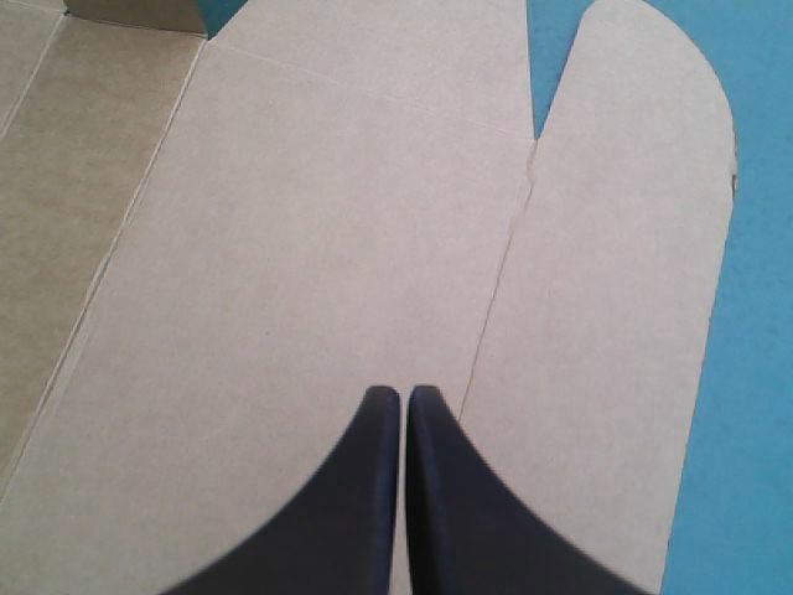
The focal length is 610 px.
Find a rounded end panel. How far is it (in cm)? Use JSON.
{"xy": [633, 248], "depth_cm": 30.0}
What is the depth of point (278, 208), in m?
0.31
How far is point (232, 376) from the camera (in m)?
0.29
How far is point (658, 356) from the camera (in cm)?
28.6
